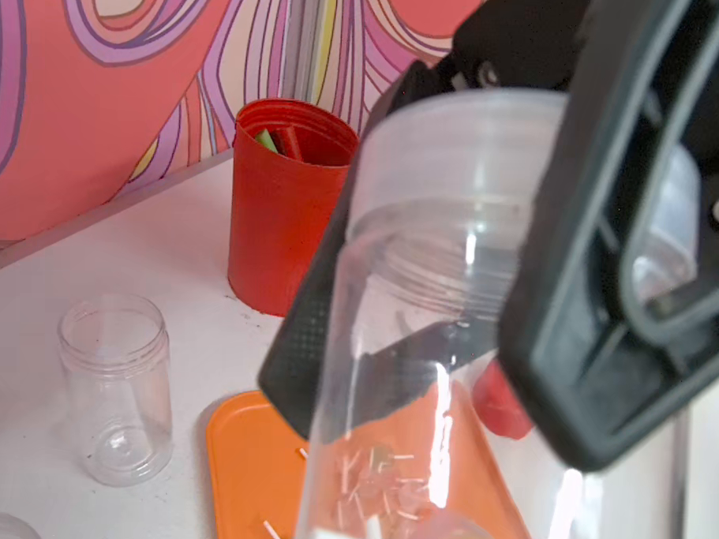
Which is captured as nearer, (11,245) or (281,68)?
(11,245)

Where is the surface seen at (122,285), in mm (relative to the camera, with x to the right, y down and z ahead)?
(-206, 18, 522)

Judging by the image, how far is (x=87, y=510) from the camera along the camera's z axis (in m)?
0.362

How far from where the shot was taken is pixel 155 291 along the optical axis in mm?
522

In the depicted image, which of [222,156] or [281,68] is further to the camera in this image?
[281,68]

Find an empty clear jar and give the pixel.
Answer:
(116,393)

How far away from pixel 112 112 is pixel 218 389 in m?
0.305

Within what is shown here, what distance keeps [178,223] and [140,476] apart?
11.35 inches

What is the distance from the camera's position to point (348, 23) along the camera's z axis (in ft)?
2.512

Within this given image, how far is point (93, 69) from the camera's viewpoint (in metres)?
0.565

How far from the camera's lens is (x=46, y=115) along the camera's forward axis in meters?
0.544

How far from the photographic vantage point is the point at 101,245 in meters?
0.554

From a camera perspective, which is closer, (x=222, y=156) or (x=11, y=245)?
(x=11, y=245)

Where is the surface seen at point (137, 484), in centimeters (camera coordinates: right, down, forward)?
(-14.7, 14.0, 38.0)

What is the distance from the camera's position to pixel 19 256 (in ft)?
1.783

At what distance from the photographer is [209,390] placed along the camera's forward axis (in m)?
0.451

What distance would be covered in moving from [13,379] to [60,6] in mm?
293

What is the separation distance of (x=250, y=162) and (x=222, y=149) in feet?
1.079
